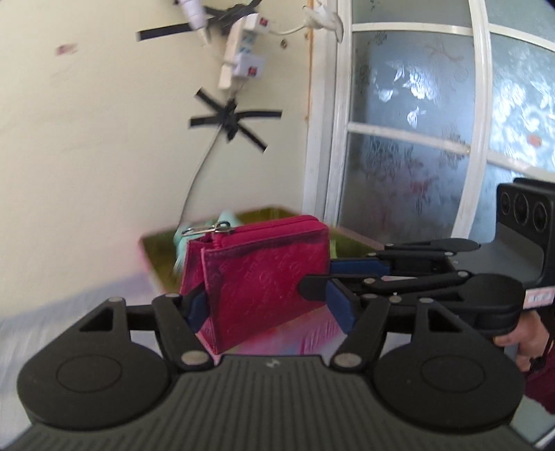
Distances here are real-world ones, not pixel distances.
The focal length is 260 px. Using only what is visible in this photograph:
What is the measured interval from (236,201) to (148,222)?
0.636ft

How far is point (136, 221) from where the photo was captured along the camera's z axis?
39.5 cm

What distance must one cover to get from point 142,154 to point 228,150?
176mm

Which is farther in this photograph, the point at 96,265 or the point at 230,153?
the point at 230,153

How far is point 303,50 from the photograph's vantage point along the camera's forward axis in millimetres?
541

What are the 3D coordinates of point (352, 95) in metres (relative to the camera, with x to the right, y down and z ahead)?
(0.204, -0.323, 0.575)

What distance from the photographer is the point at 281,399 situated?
0.046 metres

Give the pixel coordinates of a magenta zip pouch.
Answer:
[264, 274]

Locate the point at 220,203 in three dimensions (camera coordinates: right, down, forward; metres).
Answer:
(-0.102, -0.040, 0.514)

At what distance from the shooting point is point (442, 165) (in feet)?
1.523

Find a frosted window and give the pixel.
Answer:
[434, 132]

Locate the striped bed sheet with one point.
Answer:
(52, 316)

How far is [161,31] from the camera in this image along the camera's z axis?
308 mm

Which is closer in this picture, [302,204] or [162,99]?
[162,99]

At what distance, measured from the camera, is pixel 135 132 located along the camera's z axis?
35.0 centimetres

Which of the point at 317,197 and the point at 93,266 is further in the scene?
the point at 317,197

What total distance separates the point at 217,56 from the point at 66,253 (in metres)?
0.428

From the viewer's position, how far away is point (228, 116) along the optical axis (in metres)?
0.458

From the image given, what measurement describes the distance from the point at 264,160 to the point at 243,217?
14.3 centimetres

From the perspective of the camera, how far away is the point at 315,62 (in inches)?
21.97
